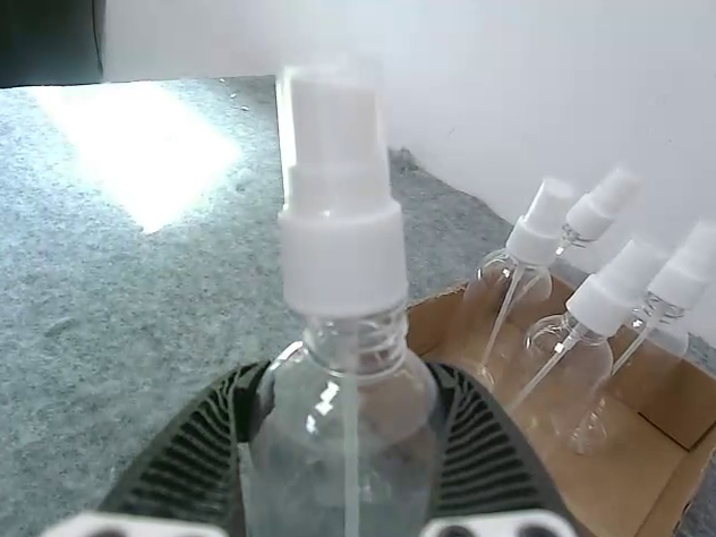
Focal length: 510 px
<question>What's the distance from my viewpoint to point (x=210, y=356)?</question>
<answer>290 millimeters</answer>
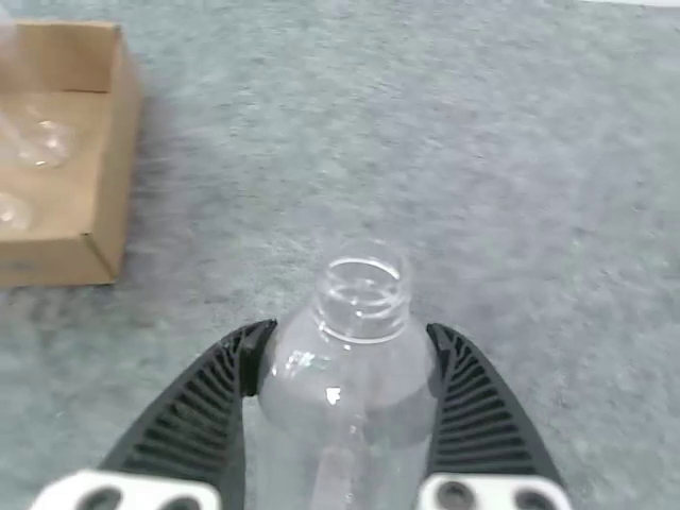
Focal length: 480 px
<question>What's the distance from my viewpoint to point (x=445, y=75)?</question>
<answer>369 millimeters</answer>
